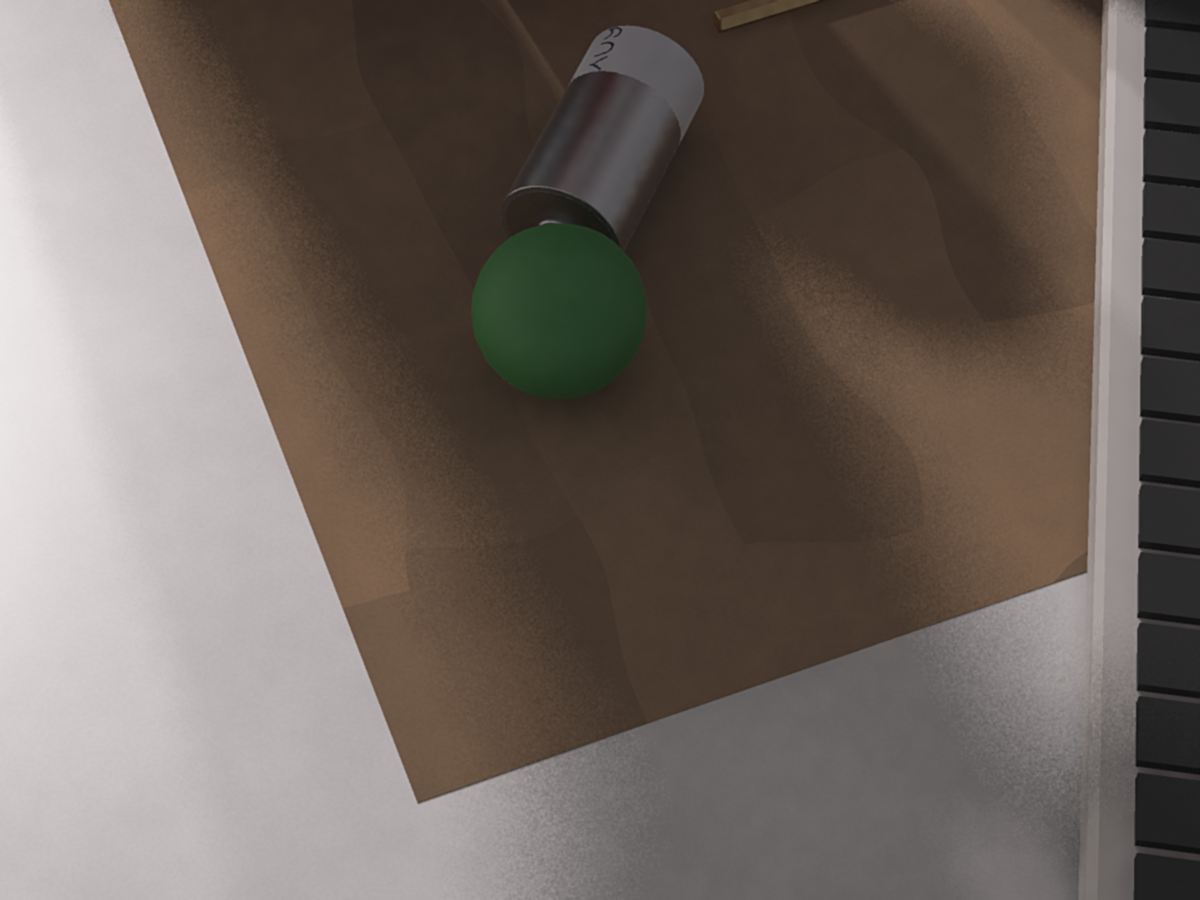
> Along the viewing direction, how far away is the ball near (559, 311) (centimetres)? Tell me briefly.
54.4cm, roughly.
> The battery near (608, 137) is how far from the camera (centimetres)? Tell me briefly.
Close to 58.4cm.
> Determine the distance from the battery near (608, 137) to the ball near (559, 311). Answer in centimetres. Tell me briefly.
About 6.2cm.
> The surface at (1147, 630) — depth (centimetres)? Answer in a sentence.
It's 52.0cm away.
